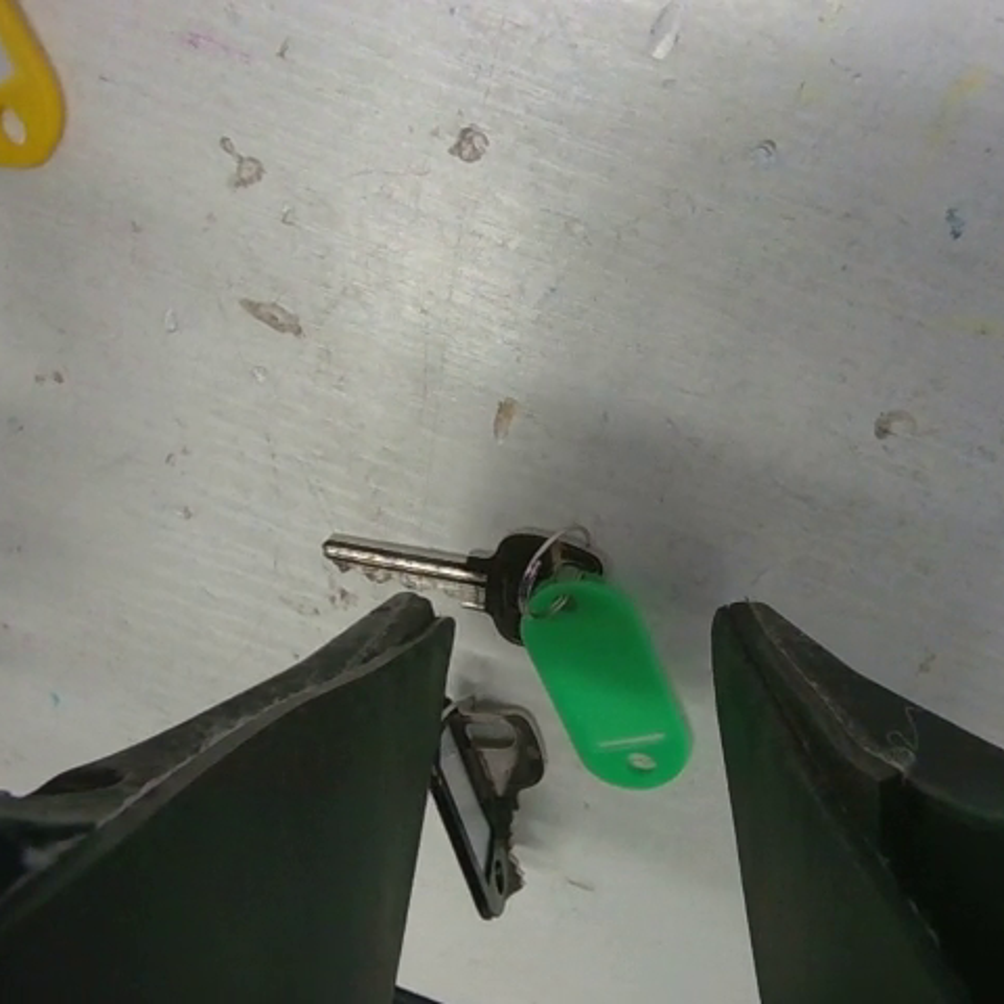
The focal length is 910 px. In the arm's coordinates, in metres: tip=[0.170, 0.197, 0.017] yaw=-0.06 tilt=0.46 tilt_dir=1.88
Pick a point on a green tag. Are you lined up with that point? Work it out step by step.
Green tag: at (584, 632)
Going straight down, the gripper lands at: (587, 577)
Error right in the image ≈ 0.000 m
Error up in the image ≈ -0.011 m
Image right, in the arm's axes = (cos(yaw), sin(yaw)) = (cos(-0.06), sin(-0.06)) = (0.998, -0.060)
Image up, in the arm's axes = (-sin(yaw), cos(yaw)) = (0.060, 0.998)
Move = error right × image right + error up × image up = 0.000 × (0.998, -0.060) + (-0.011) × (0.060, 0.998) = (-0.001, -0.011) m
Goal = tip + move = (0.170, 0.197) + (-0.001, -0.011) = (0.169, 0.186) m
Distance to move = √((-0.001)² + (-0.011)²) = 0.011 m
Lined up (within 0.02 m)? 0.011 < 0.02, so yes
